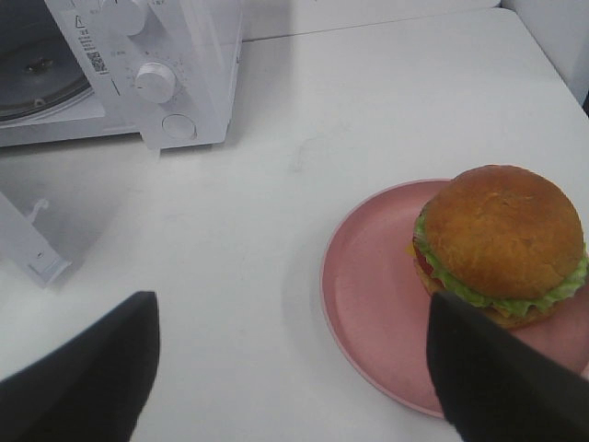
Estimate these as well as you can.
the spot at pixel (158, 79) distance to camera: 445 mm
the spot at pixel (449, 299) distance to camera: 112 mm
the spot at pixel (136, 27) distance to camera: 406 mm
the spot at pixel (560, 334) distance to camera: 345 mm
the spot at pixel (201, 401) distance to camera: 354 mm
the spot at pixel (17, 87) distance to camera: 581 mm
